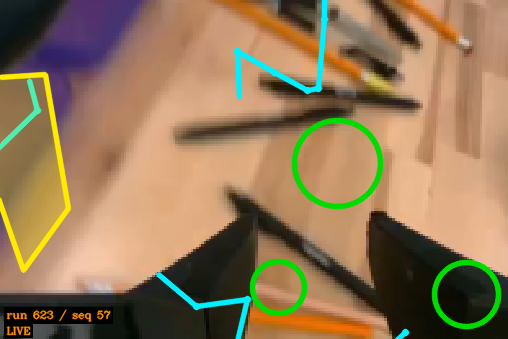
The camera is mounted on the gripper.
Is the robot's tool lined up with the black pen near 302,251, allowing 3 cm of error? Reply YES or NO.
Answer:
NO.
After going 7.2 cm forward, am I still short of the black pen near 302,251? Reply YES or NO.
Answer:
YES.
